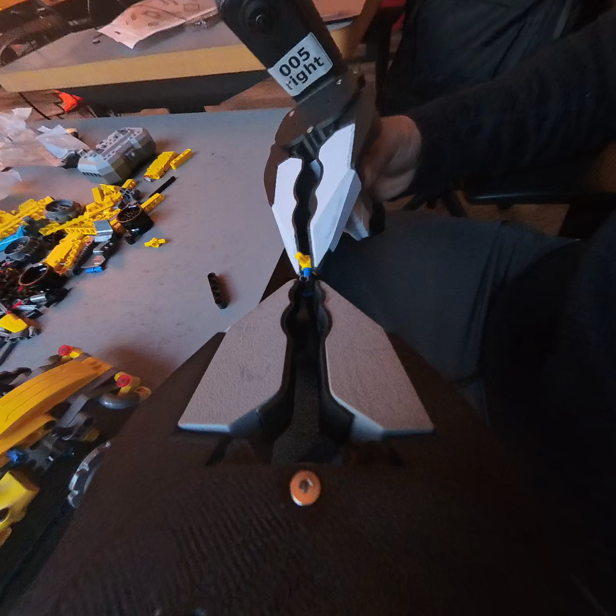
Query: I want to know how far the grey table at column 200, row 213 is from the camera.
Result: Relative to the camera, the grey table at column 200, row 213 sits at a depth of 0.304 m.
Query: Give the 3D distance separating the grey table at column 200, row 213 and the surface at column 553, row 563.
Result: The actual distance between the grey table at column 200, row 213 and the surface at column 553, row 563 is close to 0.346 m.
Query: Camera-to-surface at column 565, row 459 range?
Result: The surface at column 565, row 459 appears at a camera distance of 0.159 m.
